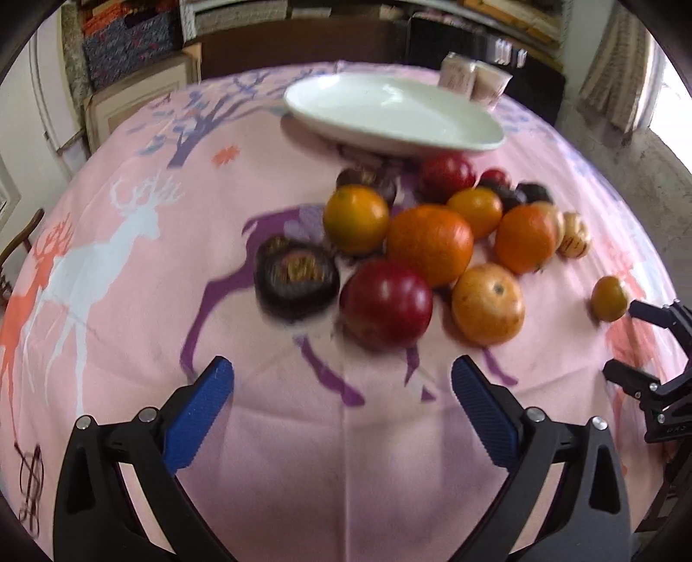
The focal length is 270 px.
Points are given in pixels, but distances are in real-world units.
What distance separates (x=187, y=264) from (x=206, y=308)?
3.9 centimetres

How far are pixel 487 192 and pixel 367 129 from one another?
100mm

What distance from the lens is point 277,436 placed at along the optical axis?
101 mm

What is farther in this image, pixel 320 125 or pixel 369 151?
pixel 369 151

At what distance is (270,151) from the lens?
8.63 inches

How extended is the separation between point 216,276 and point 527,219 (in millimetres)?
193

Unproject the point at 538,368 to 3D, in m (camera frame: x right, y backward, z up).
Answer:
(0.115, -0.119, -0.049)

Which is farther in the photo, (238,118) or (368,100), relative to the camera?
(368,100)

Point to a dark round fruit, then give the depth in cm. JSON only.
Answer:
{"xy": [296, 277], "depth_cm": 12.5}

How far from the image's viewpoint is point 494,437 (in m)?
0.066

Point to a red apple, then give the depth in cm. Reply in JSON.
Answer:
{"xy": [386, 299], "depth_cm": 10.4}

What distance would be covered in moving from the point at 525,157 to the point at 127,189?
0.470 meters

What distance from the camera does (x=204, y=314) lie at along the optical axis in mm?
132

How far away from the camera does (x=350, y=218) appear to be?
13.1 centimetres

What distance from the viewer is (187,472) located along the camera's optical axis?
8.5 cm

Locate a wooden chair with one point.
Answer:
(17, 247)

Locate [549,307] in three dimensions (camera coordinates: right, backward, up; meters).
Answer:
(0.144, -0.143, -0.016)

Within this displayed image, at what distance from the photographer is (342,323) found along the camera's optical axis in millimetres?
134

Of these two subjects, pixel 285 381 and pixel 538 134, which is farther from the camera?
pixel 538 134

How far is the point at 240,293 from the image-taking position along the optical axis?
0.460 ft
